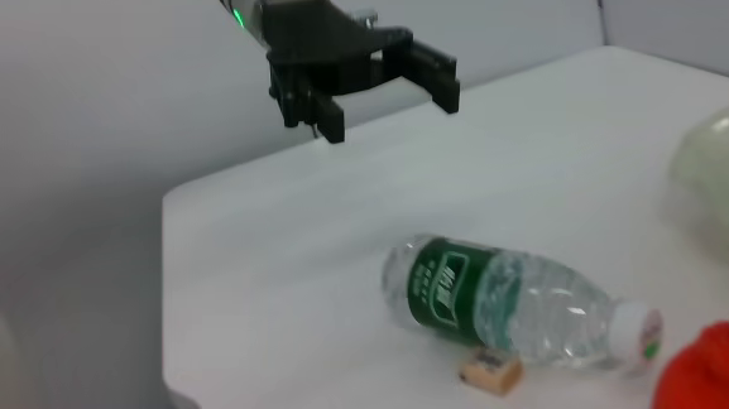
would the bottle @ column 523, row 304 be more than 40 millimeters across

yes

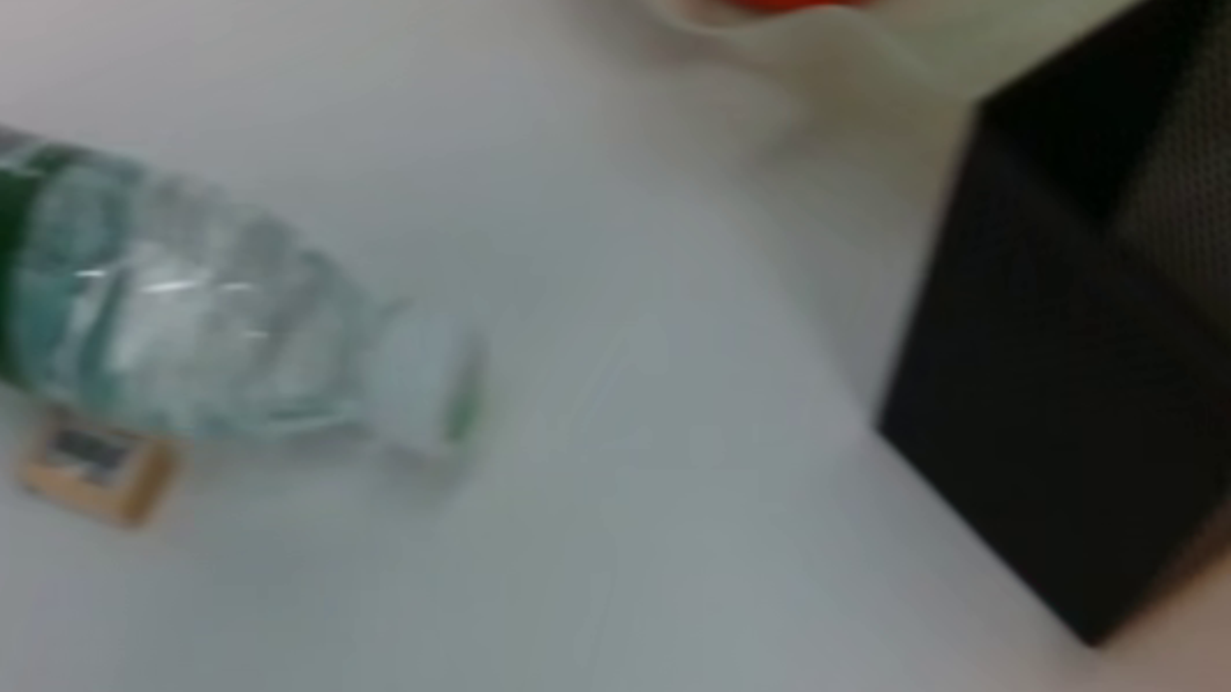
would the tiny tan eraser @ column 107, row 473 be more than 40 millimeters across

no

